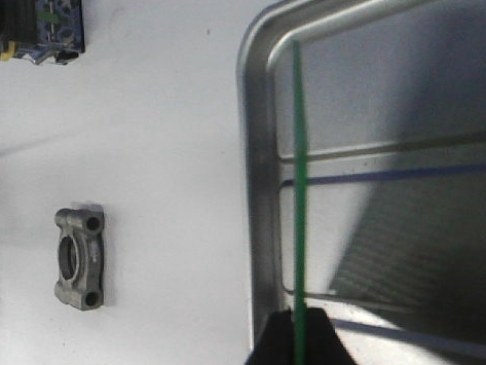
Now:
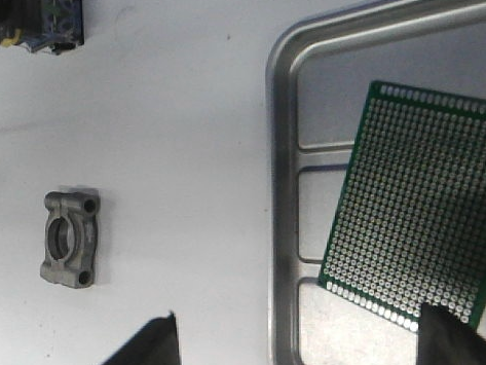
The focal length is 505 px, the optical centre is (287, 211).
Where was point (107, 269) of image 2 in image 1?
[113, 290]
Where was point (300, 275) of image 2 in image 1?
[284, 307]
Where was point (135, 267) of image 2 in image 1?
[135, 290]
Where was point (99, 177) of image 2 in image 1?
[102, 192]
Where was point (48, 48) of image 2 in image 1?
[52, 59]
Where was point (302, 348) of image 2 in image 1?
out of view
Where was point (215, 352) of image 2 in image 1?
out of view
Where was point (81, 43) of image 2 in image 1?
[83, 51]
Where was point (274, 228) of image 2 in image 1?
[253, 255]
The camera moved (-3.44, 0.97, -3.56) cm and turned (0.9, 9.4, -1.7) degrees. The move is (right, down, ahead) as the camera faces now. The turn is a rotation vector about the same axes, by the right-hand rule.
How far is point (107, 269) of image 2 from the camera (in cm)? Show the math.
In image 1: (113, 290)
Lens distortion: small
Without the rotation = (113, 290) rotated by (-0.9, -9.4, 1.7) degrees = (11, 298)
Shift in x = 11 - 107 = -96 px
Pixels from centre = 11 - 287 = -276 px
Depth = (focal length * move right - pixels from centre * move ahead) / shift = (505 * (-3.44) - (-276) * (-3.56)) / (-96) = (-1737.2 - 982.56) / (-96) = -2719.76 / (-96) = 28.3 cm
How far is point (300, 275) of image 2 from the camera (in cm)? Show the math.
In image 1: (284, 307)
Lens distortion: small
Without the rotation = (284, 307) rotated by (-0.9, -9.4, 1.7) degrees = (197, 315)
Shift in x = 197 - 300 = -103 px
Pixels from centre = 197 - 287 = -90 px
Depth = (focal length * move right - pixels from centre * move ahead) / shift = (505 * (-3.44) - (-90) * (-3.56)) / (-103) = (-1737.2 - 320.4) / (-103) = -2057.6 / (-103) = 20.0 cm
